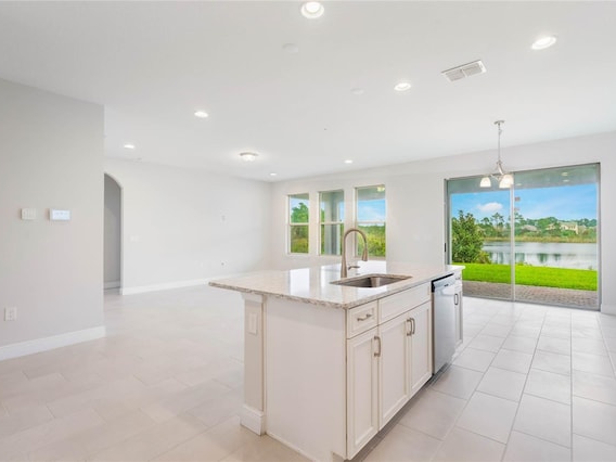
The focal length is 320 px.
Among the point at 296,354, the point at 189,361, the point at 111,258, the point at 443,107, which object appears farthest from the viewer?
the point at 111,258

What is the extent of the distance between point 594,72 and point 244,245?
760 centimetres

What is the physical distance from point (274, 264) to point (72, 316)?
608 cm

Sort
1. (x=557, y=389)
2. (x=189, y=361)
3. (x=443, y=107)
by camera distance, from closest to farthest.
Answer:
(x=557, y=389)
(x=189, y=361)
(x=443, y=107)

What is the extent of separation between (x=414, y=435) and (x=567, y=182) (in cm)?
527

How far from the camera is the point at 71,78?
10.1 ft

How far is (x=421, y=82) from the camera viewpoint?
121 inches

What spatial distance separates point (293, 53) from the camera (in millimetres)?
2587

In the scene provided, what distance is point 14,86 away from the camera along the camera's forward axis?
3.16 meters

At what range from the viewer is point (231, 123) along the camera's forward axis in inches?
169

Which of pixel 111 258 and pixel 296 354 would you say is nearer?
pixel 296 354

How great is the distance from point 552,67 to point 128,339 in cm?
511

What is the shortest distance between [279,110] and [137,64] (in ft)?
5.03

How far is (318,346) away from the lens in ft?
5.48

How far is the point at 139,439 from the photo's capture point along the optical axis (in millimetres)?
1909

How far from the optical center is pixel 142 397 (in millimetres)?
2403

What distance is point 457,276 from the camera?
3051 millimetres

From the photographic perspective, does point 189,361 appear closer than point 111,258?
Yes

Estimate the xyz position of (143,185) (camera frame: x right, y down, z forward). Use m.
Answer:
(-3.43, -0.94, 6.71)

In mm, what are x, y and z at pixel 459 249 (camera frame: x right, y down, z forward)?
(3020, 376, 6239)

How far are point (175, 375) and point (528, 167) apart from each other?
19.5ft

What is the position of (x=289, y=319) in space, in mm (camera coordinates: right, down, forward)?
(-106, 503, 1809)
